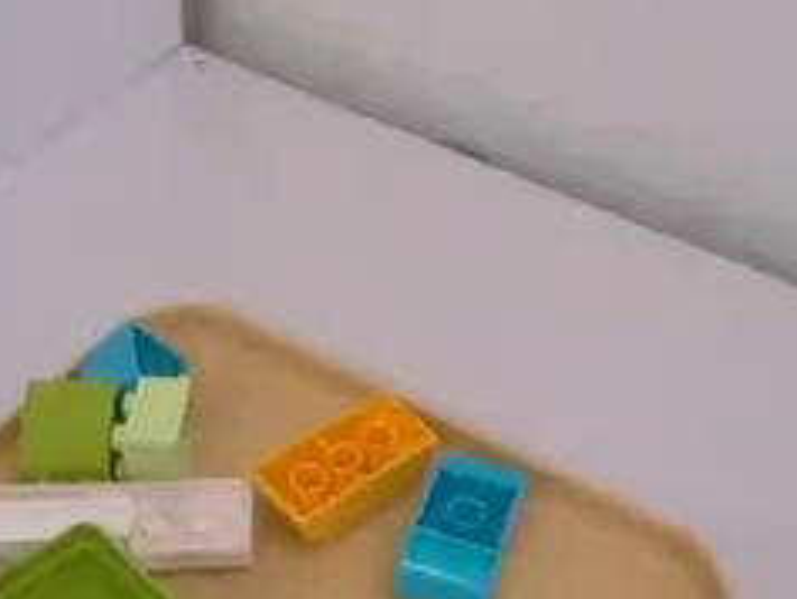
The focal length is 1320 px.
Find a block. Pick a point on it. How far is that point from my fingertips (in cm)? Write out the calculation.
Where the fingertips would meet: pixel (483, 584), depth ≈ 9.5 cm
Block: pixel (465, 523), depth ≈ 45.9 cm
Forward = object depth - fingertip depth = 45.9 - 9.5 = 36.4 cm
Right of the fingertips ≈ -0.4 cm
Down from the fingertips ≈ 11.1 cm
Straight-line distance = √(forward² + right² + down²) = √(36.4² + (-0.4)² + 11.1²) = 38.1 cm
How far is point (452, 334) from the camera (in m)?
0.574
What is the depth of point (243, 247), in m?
0.611
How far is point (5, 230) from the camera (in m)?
0.609
